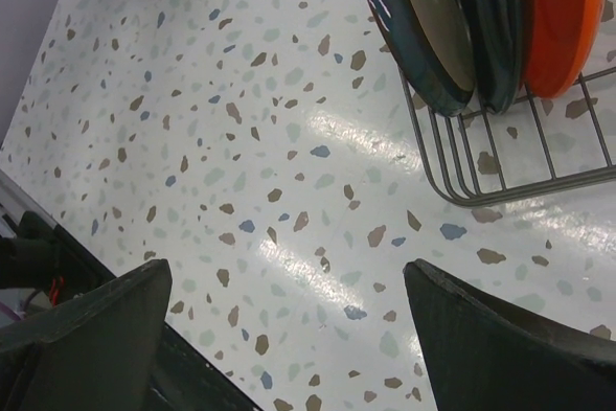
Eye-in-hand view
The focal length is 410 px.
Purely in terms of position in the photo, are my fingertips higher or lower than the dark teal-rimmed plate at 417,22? lower
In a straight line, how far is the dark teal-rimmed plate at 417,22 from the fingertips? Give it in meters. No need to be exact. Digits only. 0.15
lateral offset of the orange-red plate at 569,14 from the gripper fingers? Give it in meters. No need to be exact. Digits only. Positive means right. 0.14
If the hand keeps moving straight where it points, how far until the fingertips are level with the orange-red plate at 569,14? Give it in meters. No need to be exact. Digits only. 0.12
